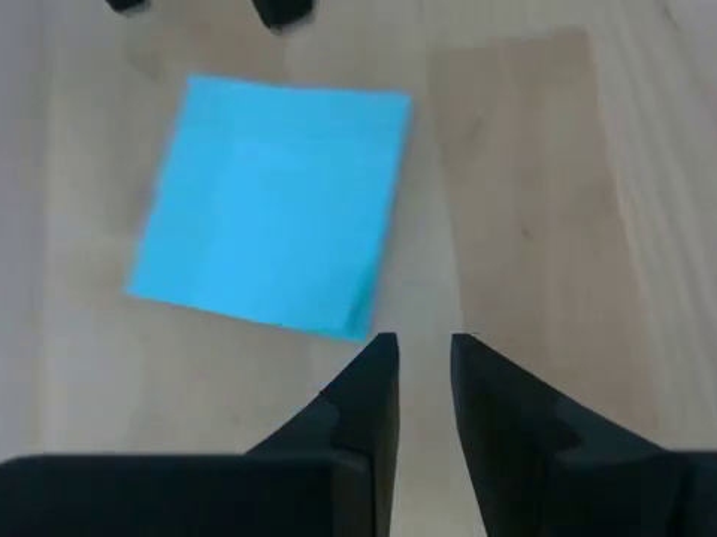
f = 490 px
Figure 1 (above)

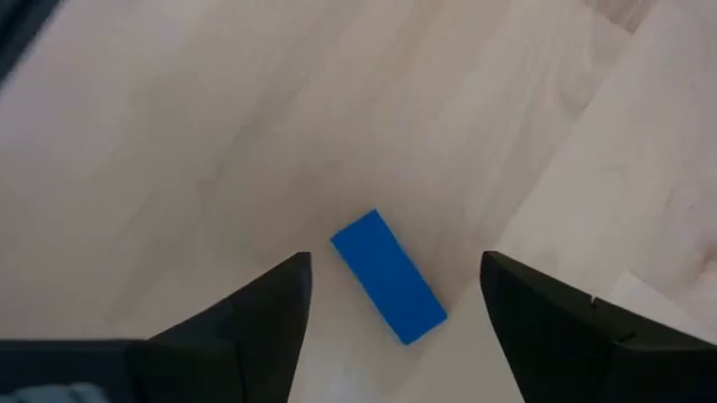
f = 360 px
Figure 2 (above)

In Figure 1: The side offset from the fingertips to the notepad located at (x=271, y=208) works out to 43 mm left.
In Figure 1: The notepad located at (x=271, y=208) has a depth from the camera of 146 mm.
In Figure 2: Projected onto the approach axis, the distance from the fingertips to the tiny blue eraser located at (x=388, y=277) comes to 14 mm.
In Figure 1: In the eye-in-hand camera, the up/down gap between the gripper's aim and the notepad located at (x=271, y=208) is 24 mm up.
